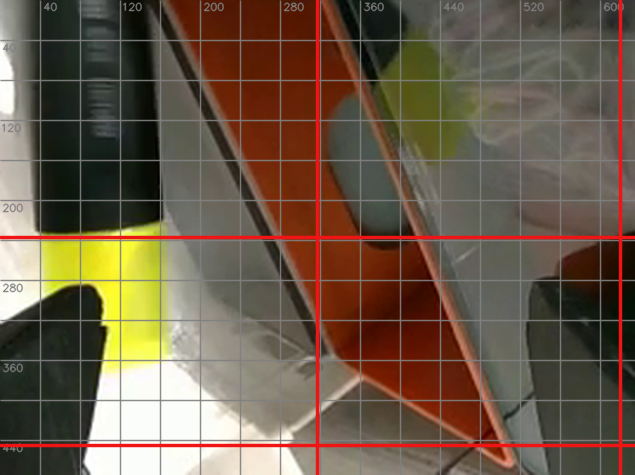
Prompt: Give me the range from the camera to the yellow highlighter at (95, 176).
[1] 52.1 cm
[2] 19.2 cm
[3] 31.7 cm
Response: 2

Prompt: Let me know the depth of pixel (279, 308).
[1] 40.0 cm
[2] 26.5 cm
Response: 2

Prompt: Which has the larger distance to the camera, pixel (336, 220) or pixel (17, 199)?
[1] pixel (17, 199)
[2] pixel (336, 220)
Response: 1

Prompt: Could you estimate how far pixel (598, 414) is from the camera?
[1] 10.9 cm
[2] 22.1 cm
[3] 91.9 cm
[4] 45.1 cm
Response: 1

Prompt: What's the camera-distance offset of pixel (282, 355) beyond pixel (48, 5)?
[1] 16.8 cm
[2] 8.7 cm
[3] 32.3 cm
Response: 2

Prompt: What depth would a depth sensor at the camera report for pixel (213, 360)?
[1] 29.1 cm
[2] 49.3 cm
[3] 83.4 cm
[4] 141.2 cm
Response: 1

